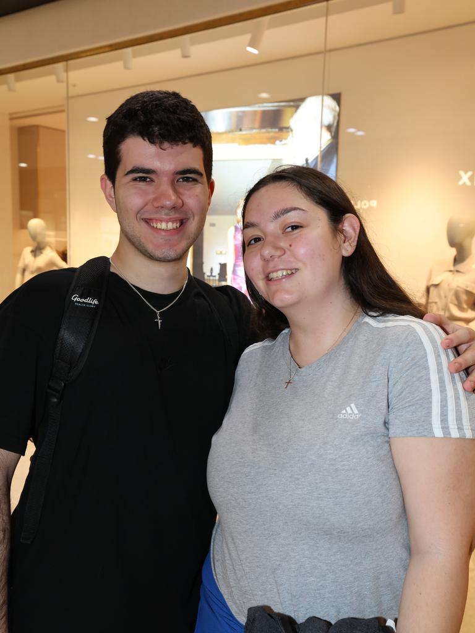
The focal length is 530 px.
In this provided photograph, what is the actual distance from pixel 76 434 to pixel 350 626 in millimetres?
908

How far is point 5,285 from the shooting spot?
292 inches

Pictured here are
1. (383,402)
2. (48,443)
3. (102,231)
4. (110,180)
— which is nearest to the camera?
(383,402)

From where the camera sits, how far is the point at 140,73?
5.53 m

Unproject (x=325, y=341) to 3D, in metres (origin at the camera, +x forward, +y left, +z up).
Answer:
(1.58, -0.26, -0.07)

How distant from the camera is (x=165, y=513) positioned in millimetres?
1644

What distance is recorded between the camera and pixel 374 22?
165 inches

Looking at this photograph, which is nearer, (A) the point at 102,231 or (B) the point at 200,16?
(B) the point at 200,16

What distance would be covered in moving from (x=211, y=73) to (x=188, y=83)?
27cm

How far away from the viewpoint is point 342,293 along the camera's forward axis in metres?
1.62

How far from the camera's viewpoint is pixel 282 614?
135cm

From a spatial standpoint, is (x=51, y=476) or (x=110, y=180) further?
(x=110, y=180)

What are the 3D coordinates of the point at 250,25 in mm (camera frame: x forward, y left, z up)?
(4629, -116, 2536)

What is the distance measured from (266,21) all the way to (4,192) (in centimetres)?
446

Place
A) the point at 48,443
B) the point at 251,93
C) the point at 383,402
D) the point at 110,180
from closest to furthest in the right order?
the point at 383,402 < the point at 48,443 < the point at 110,180 < the point at 251,93

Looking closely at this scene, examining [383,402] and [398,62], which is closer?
[383,402]

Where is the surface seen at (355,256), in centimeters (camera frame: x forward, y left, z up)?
(166, -37, 19)

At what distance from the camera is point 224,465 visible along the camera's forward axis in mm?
1539

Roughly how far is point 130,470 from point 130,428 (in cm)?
12

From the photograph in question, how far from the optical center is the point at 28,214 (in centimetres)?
702

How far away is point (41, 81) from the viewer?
6211 mm

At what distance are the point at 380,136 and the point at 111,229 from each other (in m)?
3.17

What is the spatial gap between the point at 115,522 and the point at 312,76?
4.14 m
